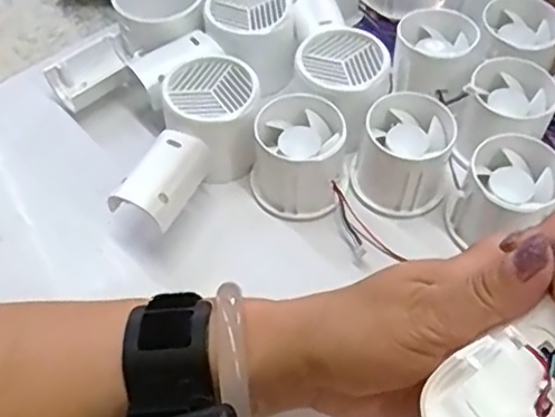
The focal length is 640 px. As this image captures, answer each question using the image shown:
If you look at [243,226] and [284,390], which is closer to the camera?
[284,390]

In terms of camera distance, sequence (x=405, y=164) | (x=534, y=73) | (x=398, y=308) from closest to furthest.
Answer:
(x=398, y=308), (x=405, y=164), (x=534, y=73)

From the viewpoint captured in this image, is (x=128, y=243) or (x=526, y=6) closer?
(x=128, y=243)

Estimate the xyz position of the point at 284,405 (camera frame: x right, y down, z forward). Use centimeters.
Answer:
(0.3, 8.5, 27.7)

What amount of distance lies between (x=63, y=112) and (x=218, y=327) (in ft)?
0.74

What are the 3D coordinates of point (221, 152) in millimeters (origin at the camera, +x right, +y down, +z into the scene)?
(-33, -33, 379)

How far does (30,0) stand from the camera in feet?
1.65

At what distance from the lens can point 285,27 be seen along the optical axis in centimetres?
42.0

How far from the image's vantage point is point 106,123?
42.8 cm

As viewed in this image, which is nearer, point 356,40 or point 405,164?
point 405,164

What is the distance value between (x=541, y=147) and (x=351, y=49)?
12.5cm

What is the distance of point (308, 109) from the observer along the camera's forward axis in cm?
37.6

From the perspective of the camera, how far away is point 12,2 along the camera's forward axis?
502 mm

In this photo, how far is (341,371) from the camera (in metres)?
0.25

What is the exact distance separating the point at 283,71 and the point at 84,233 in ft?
0.54

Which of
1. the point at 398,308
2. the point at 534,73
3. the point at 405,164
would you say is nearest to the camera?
the point at 398,308

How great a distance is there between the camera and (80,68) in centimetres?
43.5

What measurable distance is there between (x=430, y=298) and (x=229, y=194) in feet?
0.57

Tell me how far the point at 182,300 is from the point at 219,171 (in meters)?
0.12

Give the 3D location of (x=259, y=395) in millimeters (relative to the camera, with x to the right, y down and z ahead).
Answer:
(-8, 79, 271)

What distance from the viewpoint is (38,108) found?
434mm

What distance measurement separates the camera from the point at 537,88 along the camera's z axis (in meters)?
0.39

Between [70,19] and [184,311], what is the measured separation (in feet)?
1.01
